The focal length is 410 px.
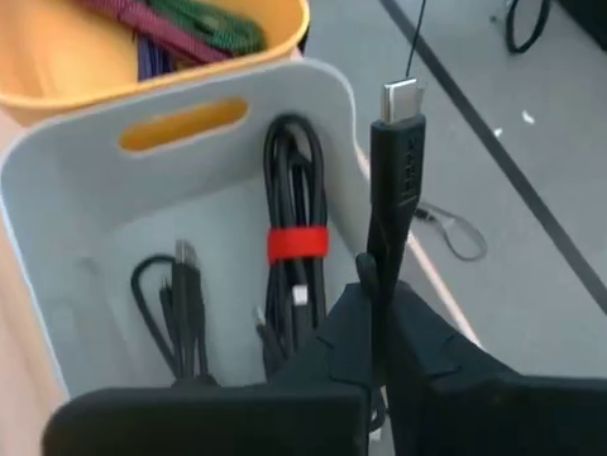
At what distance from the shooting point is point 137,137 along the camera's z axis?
179 millimetres

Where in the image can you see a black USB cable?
[392,166]

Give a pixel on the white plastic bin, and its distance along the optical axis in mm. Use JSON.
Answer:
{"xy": [71, 179], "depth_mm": 171}

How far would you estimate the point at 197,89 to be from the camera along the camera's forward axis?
0.562 feet

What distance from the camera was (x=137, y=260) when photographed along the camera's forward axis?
8.35 inches

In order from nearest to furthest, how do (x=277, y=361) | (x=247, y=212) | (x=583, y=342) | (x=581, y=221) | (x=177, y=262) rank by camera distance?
(x=277, y=361) → (x=177, y=262) → (x=247, y=212) → (x=583, y=342) → (x=581, y=221)

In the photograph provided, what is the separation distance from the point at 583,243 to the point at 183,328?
1519 mm

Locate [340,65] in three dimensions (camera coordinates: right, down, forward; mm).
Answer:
(135, -578, 1451)

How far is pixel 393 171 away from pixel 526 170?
1.55 m

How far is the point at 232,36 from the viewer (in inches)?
9.41

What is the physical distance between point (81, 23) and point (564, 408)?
0.32 m

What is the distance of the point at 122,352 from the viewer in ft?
0.64

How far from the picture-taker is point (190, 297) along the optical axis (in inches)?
7.98

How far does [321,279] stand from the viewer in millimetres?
196

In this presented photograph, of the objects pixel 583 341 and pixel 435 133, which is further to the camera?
pixel 435 133

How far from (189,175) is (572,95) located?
6.252 ft

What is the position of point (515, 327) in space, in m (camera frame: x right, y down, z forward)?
(0.630, 0.296, 1.168)

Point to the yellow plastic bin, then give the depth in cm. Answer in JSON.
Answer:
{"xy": [273, 32], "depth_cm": 22.5}

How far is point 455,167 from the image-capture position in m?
1.36
